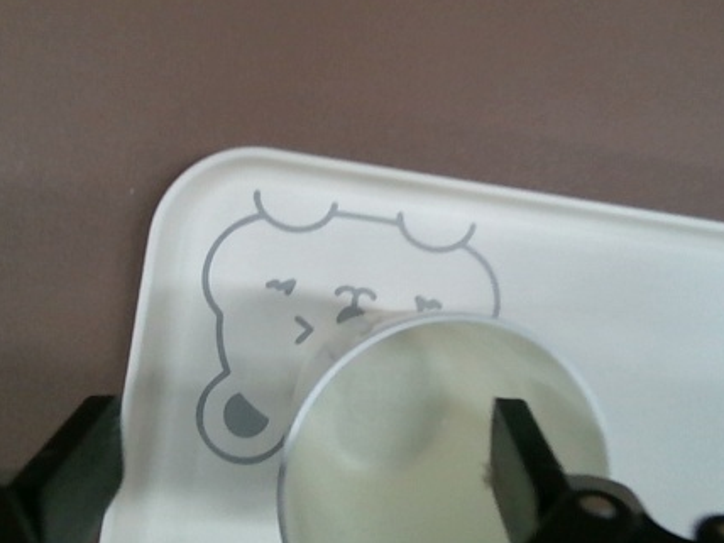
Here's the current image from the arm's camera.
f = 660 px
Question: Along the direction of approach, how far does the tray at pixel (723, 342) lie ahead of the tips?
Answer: 3.1 inches

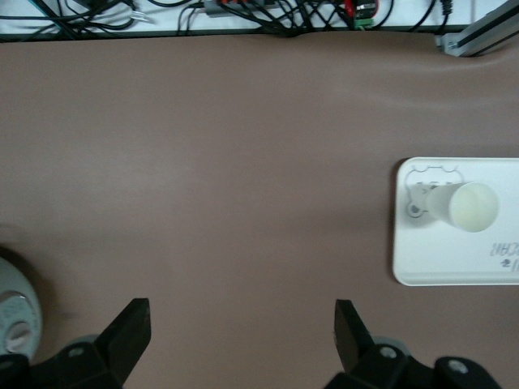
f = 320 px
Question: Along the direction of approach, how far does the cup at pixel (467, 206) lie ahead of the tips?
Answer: 11.5 inches

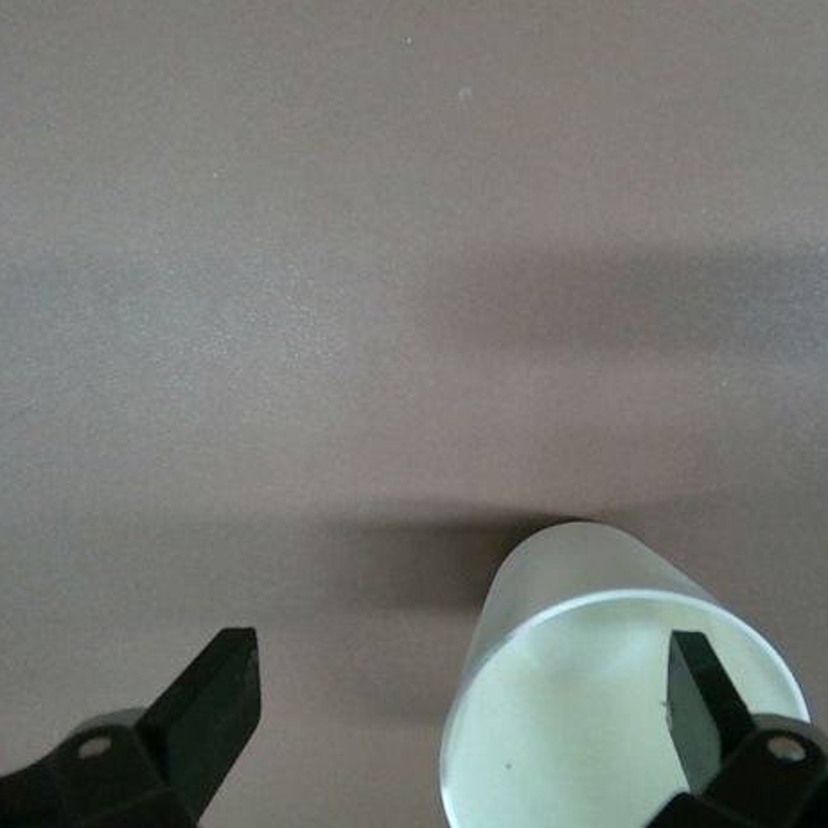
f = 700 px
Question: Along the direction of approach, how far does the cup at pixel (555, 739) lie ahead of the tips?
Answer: 1.1 inches

